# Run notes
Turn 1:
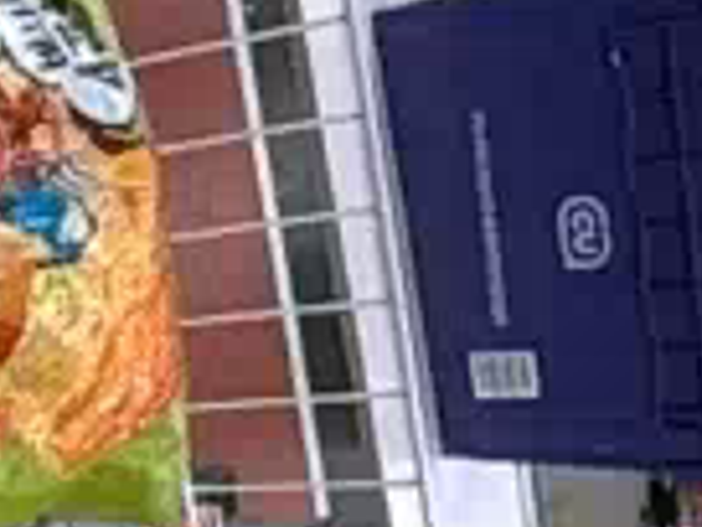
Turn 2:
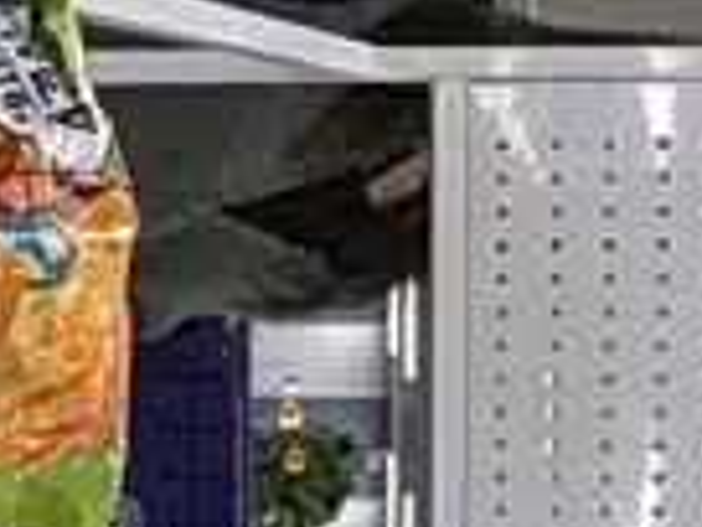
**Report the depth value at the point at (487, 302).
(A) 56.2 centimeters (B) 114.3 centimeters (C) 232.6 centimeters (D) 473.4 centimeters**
(A) 56.2 centimeters

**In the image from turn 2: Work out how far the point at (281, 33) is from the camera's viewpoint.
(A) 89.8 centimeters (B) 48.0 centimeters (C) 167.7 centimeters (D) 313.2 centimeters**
(B) 48.0 centimeters

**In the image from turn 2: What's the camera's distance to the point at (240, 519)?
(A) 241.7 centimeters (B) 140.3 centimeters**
(B) 140.3 centimeters

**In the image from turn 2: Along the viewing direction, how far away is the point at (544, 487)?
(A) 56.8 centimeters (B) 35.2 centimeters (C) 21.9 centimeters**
(A) 56.8 centimeters

